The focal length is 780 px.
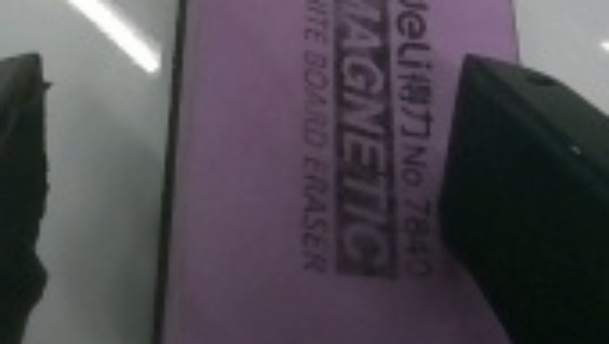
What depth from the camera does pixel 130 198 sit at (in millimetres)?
129

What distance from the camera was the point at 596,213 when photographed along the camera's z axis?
0.239 ft

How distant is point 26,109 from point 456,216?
50mm

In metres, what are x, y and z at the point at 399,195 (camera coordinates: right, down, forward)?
(0.011, 0.002, 0.095)

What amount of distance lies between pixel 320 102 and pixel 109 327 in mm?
54

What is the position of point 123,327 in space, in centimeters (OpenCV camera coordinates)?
(-2.9, 2.5, 12.3)

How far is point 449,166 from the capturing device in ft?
0.310

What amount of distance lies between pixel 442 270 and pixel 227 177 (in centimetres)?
2.7

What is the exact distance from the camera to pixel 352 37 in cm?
9.9

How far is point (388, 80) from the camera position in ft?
0.324

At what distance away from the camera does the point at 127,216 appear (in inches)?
5.03

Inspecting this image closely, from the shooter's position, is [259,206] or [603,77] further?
[603,77]

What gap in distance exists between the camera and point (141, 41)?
13.7 centimetres

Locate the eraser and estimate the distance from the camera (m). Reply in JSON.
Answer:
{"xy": [363, 91], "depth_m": 0.097}

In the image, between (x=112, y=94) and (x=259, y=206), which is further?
(x=112, y=94)

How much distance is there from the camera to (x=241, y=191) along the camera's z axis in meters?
0.090

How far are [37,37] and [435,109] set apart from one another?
7.2cm
